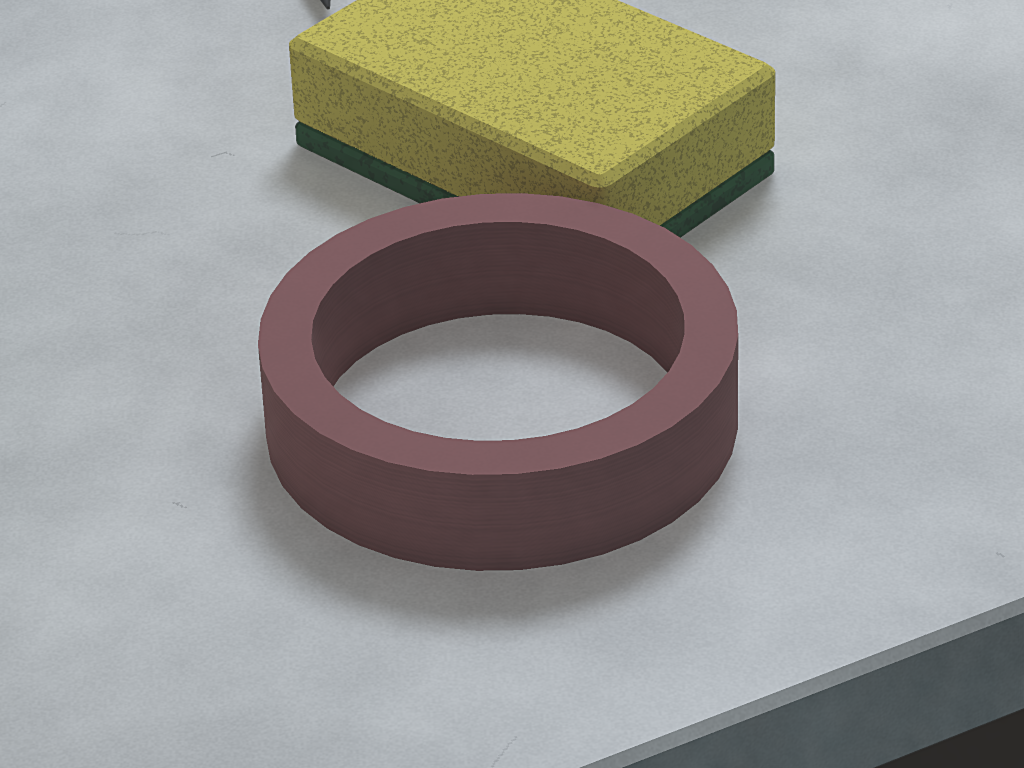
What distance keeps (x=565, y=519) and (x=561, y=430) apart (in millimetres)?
45

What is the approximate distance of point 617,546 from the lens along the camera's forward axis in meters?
0.76

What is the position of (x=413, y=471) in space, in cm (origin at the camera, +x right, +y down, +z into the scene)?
(-1.9, 1.7, 74.6)

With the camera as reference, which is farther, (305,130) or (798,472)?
(305,130)

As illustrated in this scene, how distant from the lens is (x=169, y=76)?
0.91 meters

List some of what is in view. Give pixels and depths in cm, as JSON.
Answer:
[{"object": "sponge", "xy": [535, 104], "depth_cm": 84.0}]

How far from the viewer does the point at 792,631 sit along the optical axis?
2.427 ft

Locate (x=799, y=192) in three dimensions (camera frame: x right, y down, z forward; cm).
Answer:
(6.4, -4.3, 86.1)

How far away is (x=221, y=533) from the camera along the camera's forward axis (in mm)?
769

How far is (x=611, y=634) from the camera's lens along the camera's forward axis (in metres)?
0.74

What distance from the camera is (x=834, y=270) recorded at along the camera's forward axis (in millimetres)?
836

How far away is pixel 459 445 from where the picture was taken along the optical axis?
0.75 meters

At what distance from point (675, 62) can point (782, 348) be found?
77mm

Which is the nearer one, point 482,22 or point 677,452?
point 677,452

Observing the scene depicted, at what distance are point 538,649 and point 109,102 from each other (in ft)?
0.73

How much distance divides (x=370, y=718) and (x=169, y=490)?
0.272 ft

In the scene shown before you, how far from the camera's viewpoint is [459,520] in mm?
750

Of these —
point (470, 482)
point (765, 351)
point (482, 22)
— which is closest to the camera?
point (470, 482)
